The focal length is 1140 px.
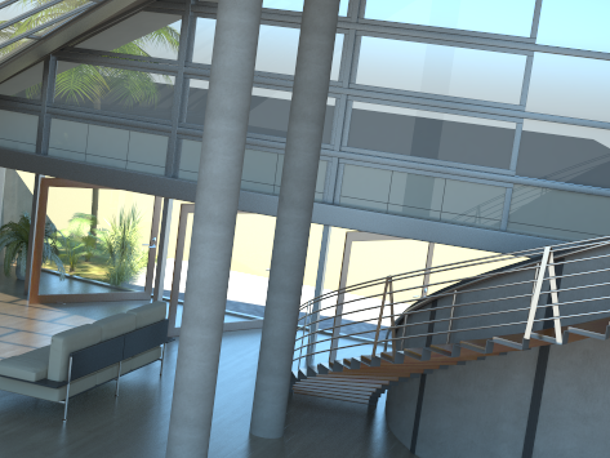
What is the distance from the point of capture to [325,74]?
12.1 meters

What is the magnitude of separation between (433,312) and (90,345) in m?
3.78

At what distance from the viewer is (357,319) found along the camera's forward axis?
16213mm

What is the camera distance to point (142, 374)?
1443 cm

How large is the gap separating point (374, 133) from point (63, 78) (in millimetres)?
5153

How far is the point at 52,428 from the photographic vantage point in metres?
11.9

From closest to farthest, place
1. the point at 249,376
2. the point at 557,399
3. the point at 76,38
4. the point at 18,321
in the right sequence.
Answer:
the point at 557,399 < the point at 249,376 < the point at 18,321 < the point at 76,38

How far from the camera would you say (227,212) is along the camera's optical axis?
32.8 ft

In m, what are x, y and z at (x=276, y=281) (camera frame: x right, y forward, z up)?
(-0.30, 12.31, -0.57)

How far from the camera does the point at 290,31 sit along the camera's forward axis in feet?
53.3

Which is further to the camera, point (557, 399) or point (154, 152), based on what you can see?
point (154, 152)

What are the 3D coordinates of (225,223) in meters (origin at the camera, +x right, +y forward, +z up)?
(-0.70, 10.01, 0.04)

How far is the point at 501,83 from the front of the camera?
1547 cm

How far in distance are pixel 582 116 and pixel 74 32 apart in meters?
7.37

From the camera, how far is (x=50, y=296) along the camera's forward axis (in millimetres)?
17925

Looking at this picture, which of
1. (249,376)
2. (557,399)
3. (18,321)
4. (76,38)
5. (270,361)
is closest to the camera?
(557,399)

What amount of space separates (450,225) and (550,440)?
5.03m

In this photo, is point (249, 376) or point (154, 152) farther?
point (154, 152)

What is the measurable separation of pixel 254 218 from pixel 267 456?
6274 millimetres

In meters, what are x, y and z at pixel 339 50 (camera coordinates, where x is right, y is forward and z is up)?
(0.49, 16.04, 2.48)

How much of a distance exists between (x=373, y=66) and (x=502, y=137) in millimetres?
2037

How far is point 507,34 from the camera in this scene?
15.4 metres

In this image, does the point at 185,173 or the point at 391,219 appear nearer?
the point at 391,219
